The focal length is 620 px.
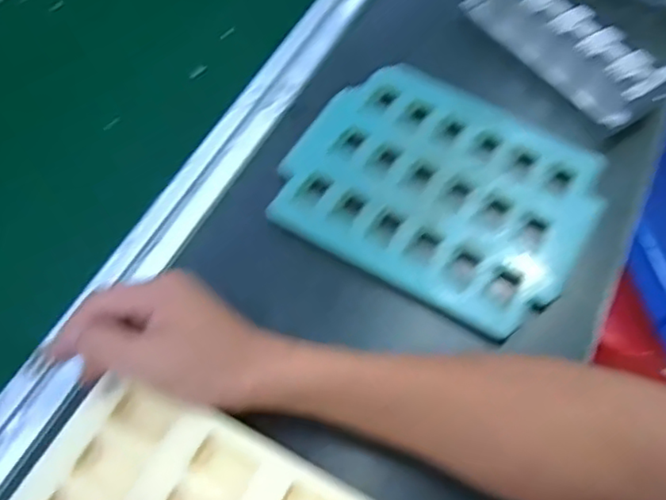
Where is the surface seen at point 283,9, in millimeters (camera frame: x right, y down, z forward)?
(-89, -433, 1127)

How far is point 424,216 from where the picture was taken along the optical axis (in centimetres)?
47.7

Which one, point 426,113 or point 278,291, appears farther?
point 426,113

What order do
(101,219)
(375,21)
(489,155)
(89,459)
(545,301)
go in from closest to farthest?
(89,459)
(545,301)
(489,155)
(375,21)
(101,219)

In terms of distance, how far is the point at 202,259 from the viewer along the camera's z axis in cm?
46.7

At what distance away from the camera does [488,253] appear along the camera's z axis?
0.46m

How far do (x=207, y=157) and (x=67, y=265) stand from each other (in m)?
0.67

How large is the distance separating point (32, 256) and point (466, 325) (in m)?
0.83

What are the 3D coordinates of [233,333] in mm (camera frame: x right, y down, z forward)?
(-59, 50, 370)

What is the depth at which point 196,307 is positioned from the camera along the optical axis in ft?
1.23

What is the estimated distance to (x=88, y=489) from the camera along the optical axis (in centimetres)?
33.8

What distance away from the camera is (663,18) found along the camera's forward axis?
0.63 m

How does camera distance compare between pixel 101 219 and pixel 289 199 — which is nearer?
pixel 289 199

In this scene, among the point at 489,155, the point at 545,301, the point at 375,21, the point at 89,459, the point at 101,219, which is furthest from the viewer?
the point at 101,219

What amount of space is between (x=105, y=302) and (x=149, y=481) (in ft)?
0.34

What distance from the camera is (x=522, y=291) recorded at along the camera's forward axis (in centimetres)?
44.8

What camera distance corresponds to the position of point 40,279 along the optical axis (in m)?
1.02

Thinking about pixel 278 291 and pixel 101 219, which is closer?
pixel 278 291

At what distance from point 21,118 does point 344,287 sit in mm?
810

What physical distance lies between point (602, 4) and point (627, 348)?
1.226 ft

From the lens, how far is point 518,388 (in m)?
0.34

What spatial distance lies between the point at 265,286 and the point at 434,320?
12.8 centimetres

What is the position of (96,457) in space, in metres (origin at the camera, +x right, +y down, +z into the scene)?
(-0.131, 0.115, 0.347)
